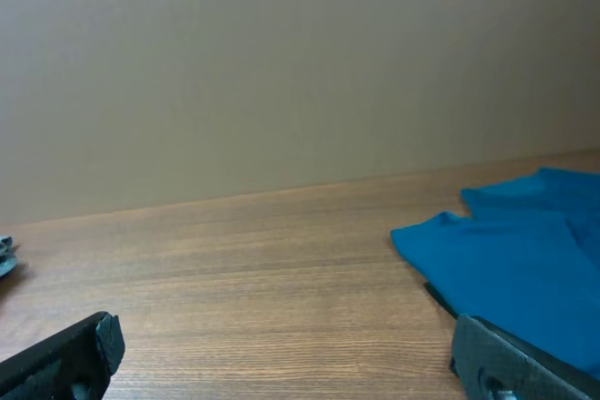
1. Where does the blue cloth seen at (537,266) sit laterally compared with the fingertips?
Probably 0.244m right.
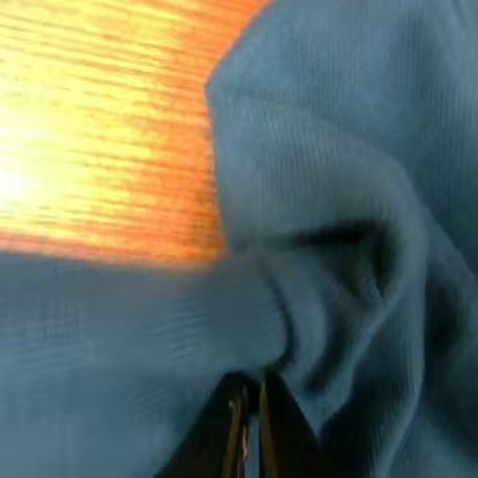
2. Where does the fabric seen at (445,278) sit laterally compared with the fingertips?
Probably 0.055m right.
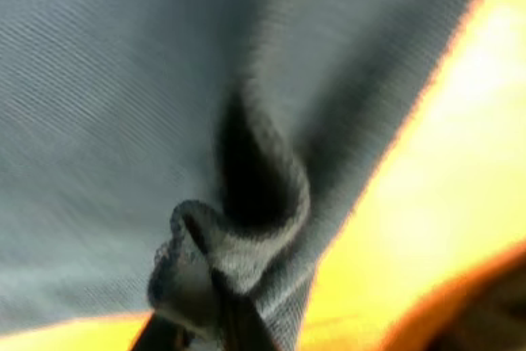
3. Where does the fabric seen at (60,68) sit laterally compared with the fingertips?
Probably 0.026m left.
